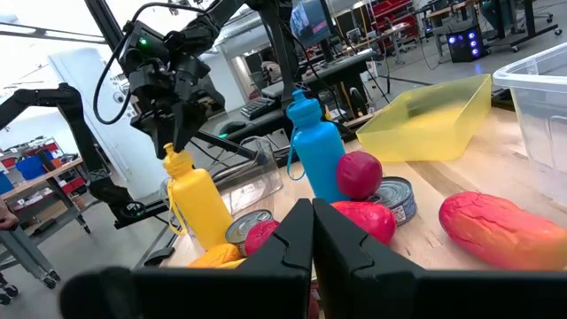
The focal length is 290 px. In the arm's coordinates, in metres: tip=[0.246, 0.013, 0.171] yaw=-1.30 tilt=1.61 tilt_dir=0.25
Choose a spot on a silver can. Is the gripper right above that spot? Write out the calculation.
Silver can: pixel (392, 195)
Spot straight below the gripper: below the image
Gap right in the image ≈ 0.085 m
Gap up in the image ≈ 0.265 m
Image right, in the arm's axes = (cos(yaw), sin(yaw)) = (cos(-1.30), sin(-1.30)) = (0.267, -0.964)
Image up, in the arm's axes = (-sin(yaw), cos(yaw)) = (0.964, 0.267)
Move = gap right × image right + gap up × image up = 0.085 × (0.267, -0.964) + 0.265 × (0.964, 0.267) = (0.278, -0.011) m
New position = tip + move = (0.246, 0.013) + (0.278, -0.011) = (0.524, 0.002) m
Length of the move = √(0.278² + (-0.011)²) = 0.278 m
Lined up (within 0.02 m)? 0.278 ≥ 0.02, so no
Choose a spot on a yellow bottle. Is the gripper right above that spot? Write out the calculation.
Yellow bottle: pixel (193, 194)
Spot straight below the gripper: below the image
Gap right in the image ≈ -0.202 m
Gap up in the image ≈ 0.330 m
Image right, in the arm's axes = (cos(yaw), sin(yaw)) = (cos(-1.30), sin(-1.30)) = (0.267, -0.964)
Image up, in the arm's axes = (-sin(yaw), cos(yaw)) = (0.964, 0.267)
Move = gap right × image right + gap up × image up = -0.202 × (0.267, -0.964) + 0.330 × (0.964, 0.267) = (0.264, 0.283) m
New position = tip + move = (0.246, 0.013) + (0.264, 0.283) = (0.510, 0.296) m
Length of the move = √(0.264² + 0.283²) = 0.387 m
Lined up (within 0.02 m)? 0.387 ≥ 0.02, so no
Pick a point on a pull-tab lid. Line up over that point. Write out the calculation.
Pull-tab lid: pixel (304, 110)
Spot straight below the gripper: below the image
Gap right in the image ≈ 0.014 m
Gap up in the image ≈ 0.337 m
Image right, in the arm's axes = (cos(yaw), sin(yaw)) = (cos(-1.30), sin(-1.30)) = (0.267, -0.964)
Image up, in the arm's axes = (-sin(yaw), cos(yaw)) = (0.964, 0.267)
Move = gap right × image right + gap up × image up = 0.014 × (0.267, -0.964) + 0.337 × (0.964, 0.267) = (0.329, 0.076) m
New position = tip + move = (0.246, 0.013) + (0.329, 0.076) = (0.575, 0.089) m
Length of the move = √(0.329² + 0.076²) = 0.338 m
Lined up already (within 0.02 m)? 0.338 ≥ 0.02, so no
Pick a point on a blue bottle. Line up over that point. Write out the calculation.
Blue bottle: pixel (315, 142)
Spot straight below the gripper: below the image
Gap right in the image ≈ 0.012 m
Gap up in the image ≈ 0.320 m
Image right, in the arm's axes = (cos(yaw), sin(yaw)) = (cos(-1.30), sin(-1.30)) = (0.267, -0.964)
Image up, in the arm's axes = (-sin(yaw), cos(yaw)) = (0.964, 0.267)
Move = gap right × image right + gap up × image up = 0.012 × (0.267, -0.964) + 0.320 × (0.964, 0.267) = (0.312, 0.074) m
New position = tip + move = (0.246, 0.013) + (0.312, 0.074) = (0.558, 0.087) m
Length of the move = √(0.312² + 0.074²) = 0.321 m
Lined up already (within 0.02 m)? 0.321 ≥ 0.02, so no
